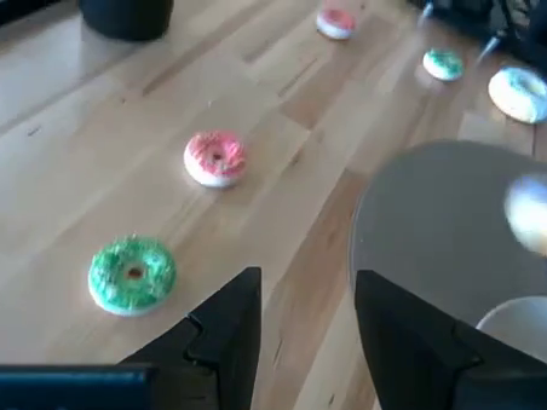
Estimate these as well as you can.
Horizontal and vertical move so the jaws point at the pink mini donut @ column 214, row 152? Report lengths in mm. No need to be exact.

61 mm to the left, then 4 mm up

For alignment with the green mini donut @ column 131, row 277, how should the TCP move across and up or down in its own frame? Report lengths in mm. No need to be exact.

98 mm to the left, then 52 mm down

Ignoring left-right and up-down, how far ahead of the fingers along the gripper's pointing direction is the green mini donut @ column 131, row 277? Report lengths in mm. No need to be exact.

around 106 mm

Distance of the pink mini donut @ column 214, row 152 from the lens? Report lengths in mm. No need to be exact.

around 294 mm

